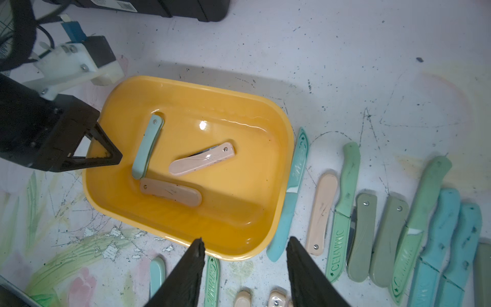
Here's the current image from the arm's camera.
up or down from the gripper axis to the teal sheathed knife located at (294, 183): down
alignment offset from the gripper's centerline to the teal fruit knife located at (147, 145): left: 14.9 cm, then down: 2.5 cm
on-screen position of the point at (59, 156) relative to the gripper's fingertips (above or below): above
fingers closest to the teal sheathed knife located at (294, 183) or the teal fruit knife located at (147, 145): the teal sheathed knife
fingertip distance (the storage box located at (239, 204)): 15.1 cm
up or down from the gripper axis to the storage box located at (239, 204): down
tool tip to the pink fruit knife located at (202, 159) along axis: 15.6 cm
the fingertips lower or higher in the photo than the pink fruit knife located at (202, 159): lower
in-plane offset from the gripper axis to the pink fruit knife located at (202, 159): left: 6.1 cm, then down: 3.4 cm
